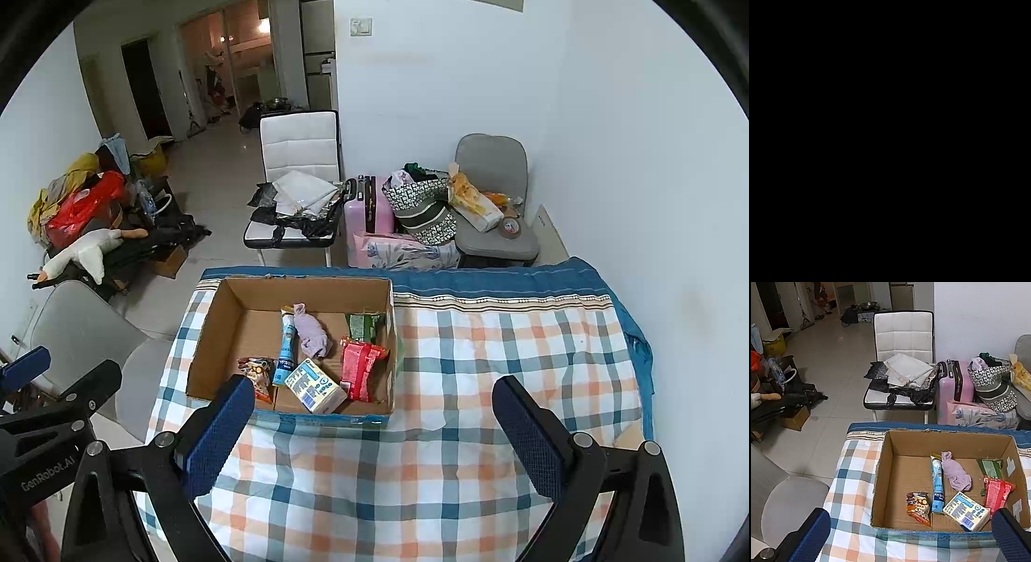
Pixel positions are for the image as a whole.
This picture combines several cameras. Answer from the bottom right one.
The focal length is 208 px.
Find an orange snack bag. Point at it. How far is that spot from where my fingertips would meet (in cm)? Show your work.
Where the fingertips would meet: pixel (909, 502), depth ≈ 13.1 cm
Orange snack bag: pixel (918, 505), depth ≈ 45.7 cm
Forward = object depth − fingertip depth = 45.7 − 13.1 = 32.6 cm
Right of the fingertips ≈ 1.9 cm
Down from the fingertips ≈ 9.2 cm
Straight-line distance = √(forward² + right² + down²) = √(32.6² + 1.9² + 9.2²) = 33.9 cm
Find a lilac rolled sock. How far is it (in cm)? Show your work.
Location: (957, 472)
Opposite edges: (941, 457), (968, 491)
Apparent size = √((968 − 941)² + (491 − 457)²) = 43 px
True size ≈ 11.5 cm
Distance = focal length × true size ÷ apparent size = 208 × 11.5 ÷ 43 = 55.6 cm
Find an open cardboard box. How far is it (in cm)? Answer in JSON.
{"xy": [884, 476], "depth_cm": 50.5}
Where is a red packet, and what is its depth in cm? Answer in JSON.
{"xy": [997, 491], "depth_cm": 45.2}
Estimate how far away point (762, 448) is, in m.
1.609
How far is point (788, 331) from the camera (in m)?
2.983
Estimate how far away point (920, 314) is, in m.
1.127
